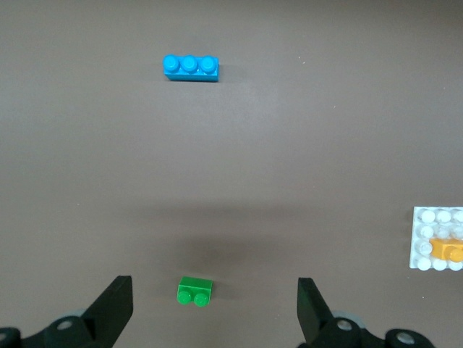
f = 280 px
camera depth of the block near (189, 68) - 47.3 cm
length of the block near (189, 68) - 9.3 cm
